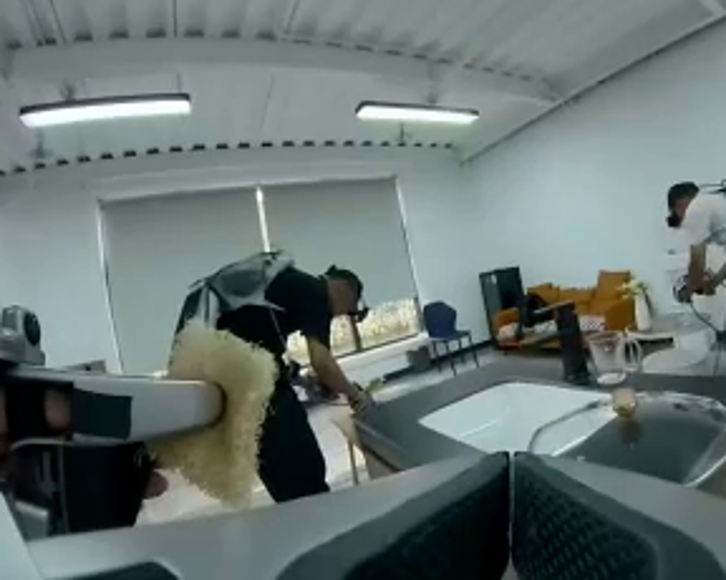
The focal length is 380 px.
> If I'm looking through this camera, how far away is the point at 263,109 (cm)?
about 359.2 cm
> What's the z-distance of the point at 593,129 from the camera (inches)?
about 124.1 in
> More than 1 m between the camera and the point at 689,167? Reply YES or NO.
YES
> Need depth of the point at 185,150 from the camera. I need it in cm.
about 421.0 cm
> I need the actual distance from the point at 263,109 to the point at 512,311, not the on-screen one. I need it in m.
about 3.340 m
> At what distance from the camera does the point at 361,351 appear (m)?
about 4.815 m
